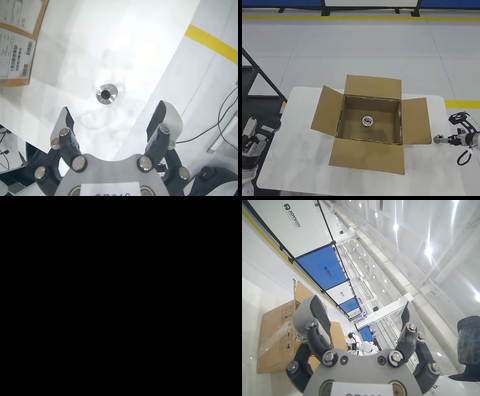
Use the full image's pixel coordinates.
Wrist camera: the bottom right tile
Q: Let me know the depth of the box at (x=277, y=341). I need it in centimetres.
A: 29 centimeters.
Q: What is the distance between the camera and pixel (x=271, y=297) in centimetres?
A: 45 centimeters.
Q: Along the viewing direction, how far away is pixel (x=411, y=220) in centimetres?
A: 477 centimeters.
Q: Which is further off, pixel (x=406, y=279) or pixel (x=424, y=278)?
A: Pixel (x=406, y=279).
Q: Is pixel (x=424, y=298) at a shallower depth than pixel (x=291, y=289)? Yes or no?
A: No.
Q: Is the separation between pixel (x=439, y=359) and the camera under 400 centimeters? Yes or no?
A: No.
